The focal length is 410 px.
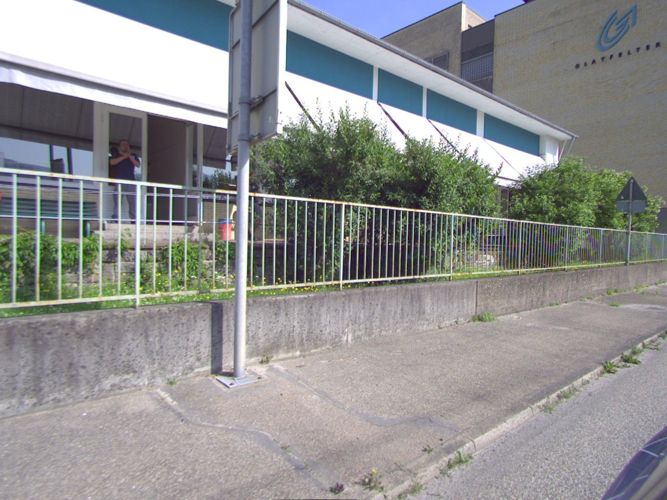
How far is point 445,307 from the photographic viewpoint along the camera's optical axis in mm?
6627

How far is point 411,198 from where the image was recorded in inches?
306

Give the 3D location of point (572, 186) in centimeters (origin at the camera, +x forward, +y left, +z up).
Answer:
(1391, -789, 204)

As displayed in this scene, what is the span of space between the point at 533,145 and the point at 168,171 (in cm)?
1933

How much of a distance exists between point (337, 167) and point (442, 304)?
267 centimetres

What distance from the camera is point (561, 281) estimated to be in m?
9.71

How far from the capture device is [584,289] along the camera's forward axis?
10.6 meters

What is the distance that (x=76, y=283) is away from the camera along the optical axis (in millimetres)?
5983

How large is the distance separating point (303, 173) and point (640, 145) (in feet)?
89.2

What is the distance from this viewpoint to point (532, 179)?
14883 mm

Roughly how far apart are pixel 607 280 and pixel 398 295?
894 centimetres

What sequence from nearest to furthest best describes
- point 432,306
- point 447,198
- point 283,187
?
point 432,306 → point 283,187 → point 447,198

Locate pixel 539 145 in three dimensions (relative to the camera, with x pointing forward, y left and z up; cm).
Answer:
(2302, -1130, 554)

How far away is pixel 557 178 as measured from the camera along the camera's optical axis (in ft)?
48.4

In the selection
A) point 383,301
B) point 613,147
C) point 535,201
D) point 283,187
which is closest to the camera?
point 383,301

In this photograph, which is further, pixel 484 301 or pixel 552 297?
pixel 552 297

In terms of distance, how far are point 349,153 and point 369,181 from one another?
529 millimetres

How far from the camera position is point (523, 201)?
46.2ft

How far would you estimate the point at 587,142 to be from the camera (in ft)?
91.2

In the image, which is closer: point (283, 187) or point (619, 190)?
point (283, 187)

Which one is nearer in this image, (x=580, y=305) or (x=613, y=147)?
(x=580, y=305)

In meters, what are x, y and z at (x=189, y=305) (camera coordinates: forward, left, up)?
(4.79, 1.69, -0.62)

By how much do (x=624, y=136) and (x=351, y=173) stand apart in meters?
27.2
